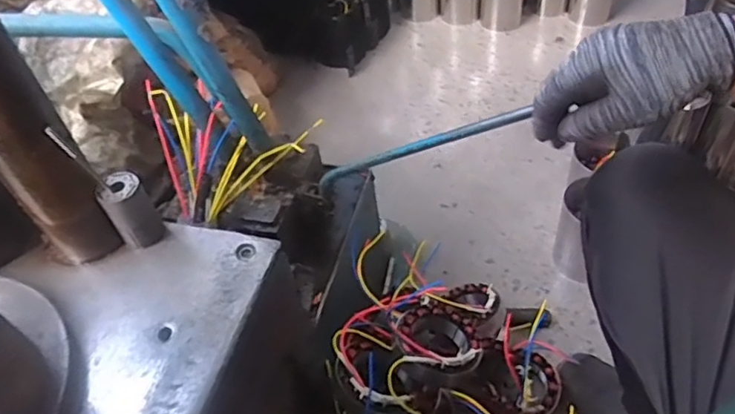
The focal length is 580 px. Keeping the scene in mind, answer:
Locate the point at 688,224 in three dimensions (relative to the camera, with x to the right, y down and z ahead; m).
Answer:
(0.294, 0.016, 0.505)

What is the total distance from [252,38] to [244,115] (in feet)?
2.788

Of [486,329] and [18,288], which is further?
[486,329]

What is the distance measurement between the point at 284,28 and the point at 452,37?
46.7cm

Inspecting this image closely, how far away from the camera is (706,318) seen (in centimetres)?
49.3

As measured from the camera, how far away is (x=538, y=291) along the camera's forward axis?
102.6 cm

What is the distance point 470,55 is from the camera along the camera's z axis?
1.535 meters

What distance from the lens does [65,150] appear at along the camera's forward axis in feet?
1.696

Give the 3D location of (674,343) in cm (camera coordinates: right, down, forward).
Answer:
(27.8, 12.4, 50.4)

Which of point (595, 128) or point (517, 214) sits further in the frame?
point (517, 214)

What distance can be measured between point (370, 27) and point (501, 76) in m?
0.371

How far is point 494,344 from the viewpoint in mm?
837

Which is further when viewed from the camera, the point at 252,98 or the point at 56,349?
the point at 252,98

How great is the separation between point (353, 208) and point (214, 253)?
0.979ft

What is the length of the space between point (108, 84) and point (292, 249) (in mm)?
307

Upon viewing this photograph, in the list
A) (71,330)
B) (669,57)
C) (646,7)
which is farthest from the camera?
(646,7)

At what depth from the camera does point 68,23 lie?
0.684 metres

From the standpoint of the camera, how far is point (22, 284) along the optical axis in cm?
57.4

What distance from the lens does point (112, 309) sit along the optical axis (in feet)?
1.850

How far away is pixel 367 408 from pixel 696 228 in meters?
0.421

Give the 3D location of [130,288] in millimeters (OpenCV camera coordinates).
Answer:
(-219, 75, 581)

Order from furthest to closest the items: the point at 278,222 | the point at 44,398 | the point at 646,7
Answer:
the point at 646,7 → the point at 278,222 → the point at 44,398

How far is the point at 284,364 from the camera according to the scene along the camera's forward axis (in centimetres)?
79.7
